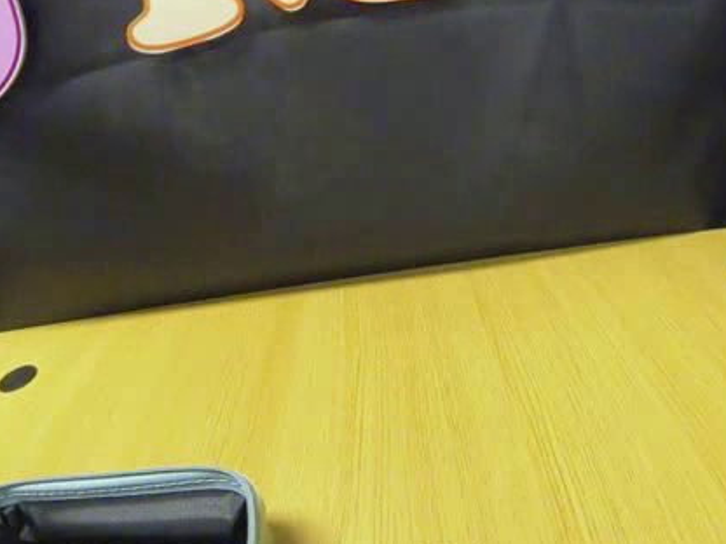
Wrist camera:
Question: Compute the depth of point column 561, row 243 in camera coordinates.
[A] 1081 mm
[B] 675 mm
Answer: [B]

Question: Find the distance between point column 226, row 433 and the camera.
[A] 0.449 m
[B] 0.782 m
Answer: [A]

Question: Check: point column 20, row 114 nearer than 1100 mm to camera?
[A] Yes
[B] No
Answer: [A]

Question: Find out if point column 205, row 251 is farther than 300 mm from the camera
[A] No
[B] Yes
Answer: [B]

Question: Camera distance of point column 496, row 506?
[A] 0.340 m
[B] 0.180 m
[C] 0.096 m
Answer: [A]

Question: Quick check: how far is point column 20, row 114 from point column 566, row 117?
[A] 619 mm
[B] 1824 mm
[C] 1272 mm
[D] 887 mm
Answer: [A]

